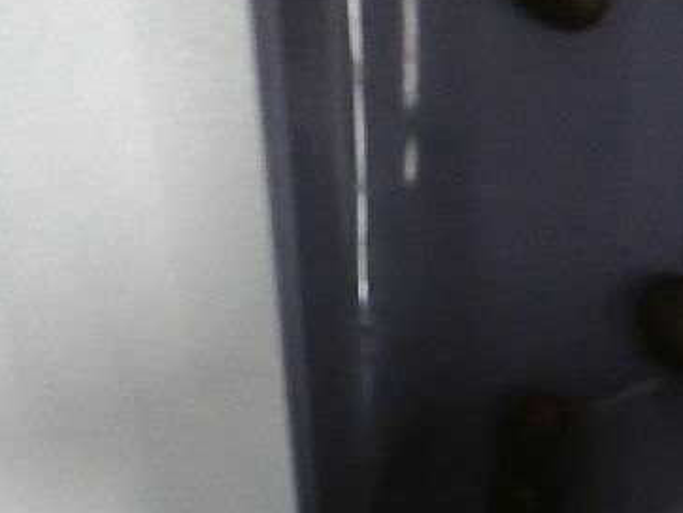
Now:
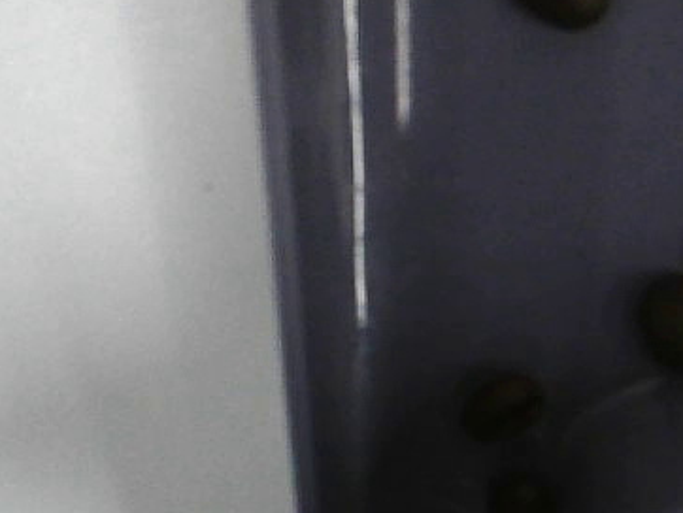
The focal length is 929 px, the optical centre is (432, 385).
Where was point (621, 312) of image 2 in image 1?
moved
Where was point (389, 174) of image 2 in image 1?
moved
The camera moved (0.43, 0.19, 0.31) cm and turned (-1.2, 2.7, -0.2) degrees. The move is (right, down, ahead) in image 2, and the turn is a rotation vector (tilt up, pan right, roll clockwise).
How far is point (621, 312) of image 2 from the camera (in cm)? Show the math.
Match in image 1: it moved, so can't triangulate
Estimated depth ≈ 12.4 cm
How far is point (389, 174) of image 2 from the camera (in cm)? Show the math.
Match in image 1: it moved, so can't triangulate
Estimated depth ≈ 11.5 cm
